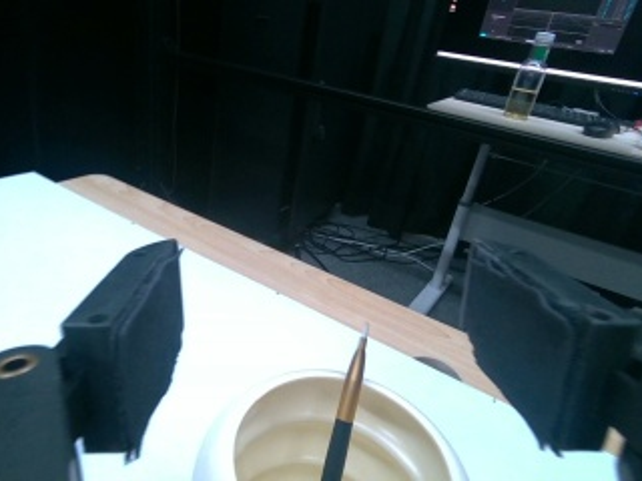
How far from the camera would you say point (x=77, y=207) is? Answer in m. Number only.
0.490
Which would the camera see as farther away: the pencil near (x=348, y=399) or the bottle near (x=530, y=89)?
bottle
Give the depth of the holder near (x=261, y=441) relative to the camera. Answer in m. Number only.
0.194
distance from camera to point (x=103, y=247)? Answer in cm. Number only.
42.8
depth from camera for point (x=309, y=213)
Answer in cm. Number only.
187.5
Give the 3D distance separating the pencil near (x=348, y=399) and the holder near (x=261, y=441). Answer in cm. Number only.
4.7
